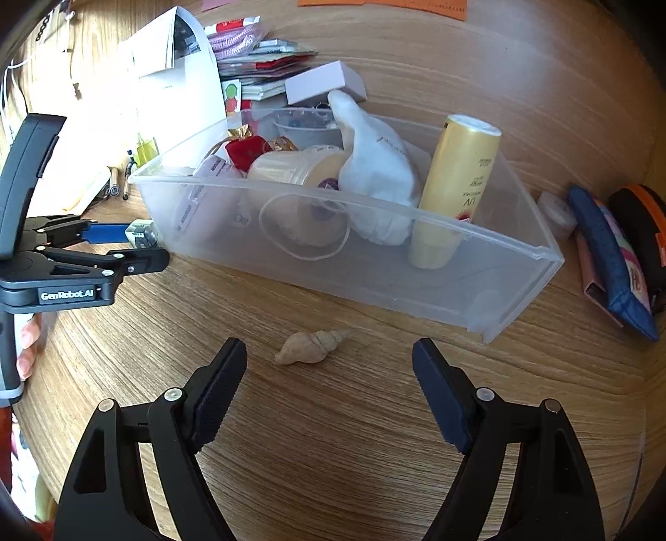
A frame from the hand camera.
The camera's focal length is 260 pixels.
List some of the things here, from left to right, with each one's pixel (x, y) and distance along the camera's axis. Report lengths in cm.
1. red pouch: [242, 153], 19.2 cm
2. clear plastic bin: [301, 236], 12.8 cm
3. beige spiral seashell: [302, 346], 12.9 cm
4. white round container: [306, 227], 12.2 cm
5. white box: [314, 85], 22.0 cm
6. white cloth bag: [379, 165], 13.5 cm
7. yellow sunscreen bottle: [465, 152], 10.4 cm

